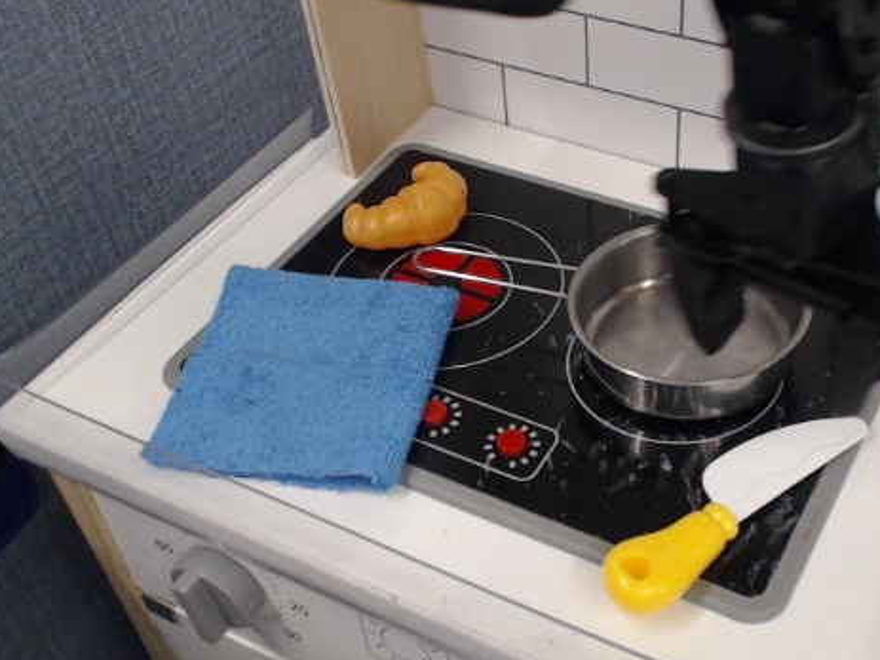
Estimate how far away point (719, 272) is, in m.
0.403
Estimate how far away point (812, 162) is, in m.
0.330
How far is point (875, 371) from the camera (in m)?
0.370
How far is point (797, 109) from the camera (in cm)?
31.9
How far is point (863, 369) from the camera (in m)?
0.370
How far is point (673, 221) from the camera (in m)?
0.401
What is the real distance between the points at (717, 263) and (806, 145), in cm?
8.1
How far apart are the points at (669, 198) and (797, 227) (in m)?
0.059
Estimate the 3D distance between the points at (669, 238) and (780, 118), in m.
0.076
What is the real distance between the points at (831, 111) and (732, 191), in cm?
6.3
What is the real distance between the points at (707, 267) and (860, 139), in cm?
6.9
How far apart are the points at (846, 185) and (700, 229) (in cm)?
5.5
